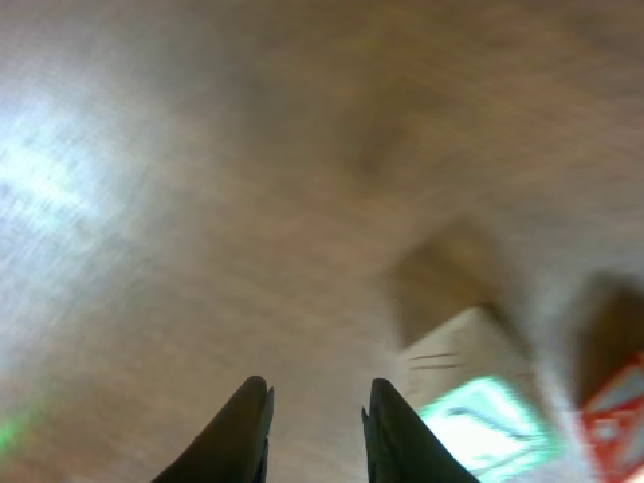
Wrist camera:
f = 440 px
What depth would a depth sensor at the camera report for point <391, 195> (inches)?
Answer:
About 6.3 in.
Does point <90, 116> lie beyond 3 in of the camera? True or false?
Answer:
True.
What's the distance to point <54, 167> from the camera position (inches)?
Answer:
About 7.2 in.
